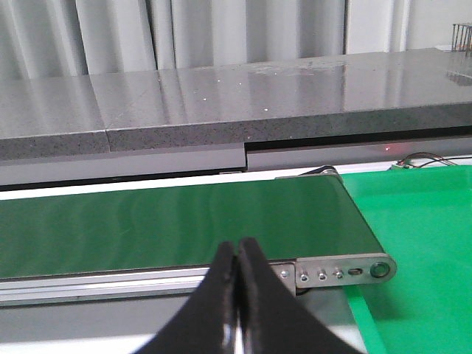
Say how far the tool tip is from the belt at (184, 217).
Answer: About 0.261 m straight-line.
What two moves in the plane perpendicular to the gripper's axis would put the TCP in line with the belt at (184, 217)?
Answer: Move the gripper 0.055 m to the left and 0.107 m down.
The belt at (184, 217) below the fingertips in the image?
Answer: No.
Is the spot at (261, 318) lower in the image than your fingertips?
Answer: Yes.
